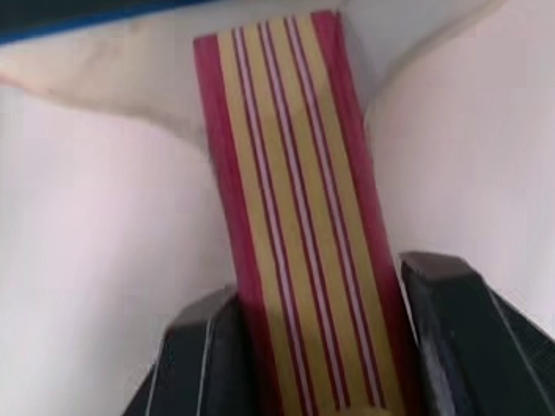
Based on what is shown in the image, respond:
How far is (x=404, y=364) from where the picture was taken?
80 millimetres

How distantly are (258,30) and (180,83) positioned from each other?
15 millimetres

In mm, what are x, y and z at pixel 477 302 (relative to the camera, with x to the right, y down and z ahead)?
(23, 11, 72)

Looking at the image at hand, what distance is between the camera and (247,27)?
9.9 centimetres

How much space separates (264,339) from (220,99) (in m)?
0.037

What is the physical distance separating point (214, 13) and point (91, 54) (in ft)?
0.068

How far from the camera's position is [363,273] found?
0.277 ft

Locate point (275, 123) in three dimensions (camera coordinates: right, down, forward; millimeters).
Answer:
(0, -12, 93)

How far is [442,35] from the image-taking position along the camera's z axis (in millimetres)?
101

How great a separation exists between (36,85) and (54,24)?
0.010m

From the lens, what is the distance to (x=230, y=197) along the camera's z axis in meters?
0.090

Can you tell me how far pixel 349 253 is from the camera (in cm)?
8.5

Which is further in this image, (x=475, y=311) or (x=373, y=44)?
(x=373, y=44)

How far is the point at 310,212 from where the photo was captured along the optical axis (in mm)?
88

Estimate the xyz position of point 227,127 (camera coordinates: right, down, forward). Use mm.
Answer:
(-7, -12, 94)

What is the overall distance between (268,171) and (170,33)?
2.9cm

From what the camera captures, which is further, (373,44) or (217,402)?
(373,44)

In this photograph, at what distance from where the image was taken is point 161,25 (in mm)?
101

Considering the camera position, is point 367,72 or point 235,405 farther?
point 367,72

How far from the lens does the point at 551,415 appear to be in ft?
0.196
